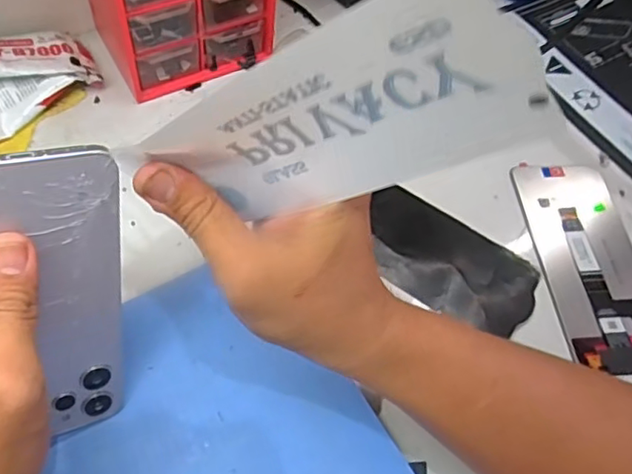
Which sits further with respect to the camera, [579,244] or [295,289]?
[579,244]

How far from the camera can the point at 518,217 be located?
0.436 m

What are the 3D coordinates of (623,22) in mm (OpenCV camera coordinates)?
(289, -203, 558)

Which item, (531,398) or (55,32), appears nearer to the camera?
(531,398)

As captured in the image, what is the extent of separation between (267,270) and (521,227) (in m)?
0.259

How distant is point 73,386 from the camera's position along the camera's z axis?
305mm

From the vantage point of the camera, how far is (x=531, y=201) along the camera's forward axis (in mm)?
439

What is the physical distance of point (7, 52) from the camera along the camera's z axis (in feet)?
1.386

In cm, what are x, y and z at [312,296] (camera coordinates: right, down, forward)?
(-0.2, 2.5, 24.2)

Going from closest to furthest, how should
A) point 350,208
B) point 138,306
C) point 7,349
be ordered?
point 7,349 < point 350,208 < point 138,306

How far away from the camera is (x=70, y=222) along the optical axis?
0.249m

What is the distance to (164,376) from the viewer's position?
1.132 ft

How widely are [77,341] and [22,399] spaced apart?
84mm

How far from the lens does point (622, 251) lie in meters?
0.426

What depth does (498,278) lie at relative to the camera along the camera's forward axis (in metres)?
0.407

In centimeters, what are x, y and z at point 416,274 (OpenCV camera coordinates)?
(6.8, 2.5, 40.3)

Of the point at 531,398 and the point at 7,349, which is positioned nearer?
the point at 7,349

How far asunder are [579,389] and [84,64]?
40.2cm

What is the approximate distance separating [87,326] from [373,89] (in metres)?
0.191

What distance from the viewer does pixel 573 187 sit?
0.448 meters

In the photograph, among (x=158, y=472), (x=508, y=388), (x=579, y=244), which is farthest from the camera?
(x=579, y=244)

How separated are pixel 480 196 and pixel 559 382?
0.592 ft

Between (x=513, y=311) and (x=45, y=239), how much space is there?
0.289 m
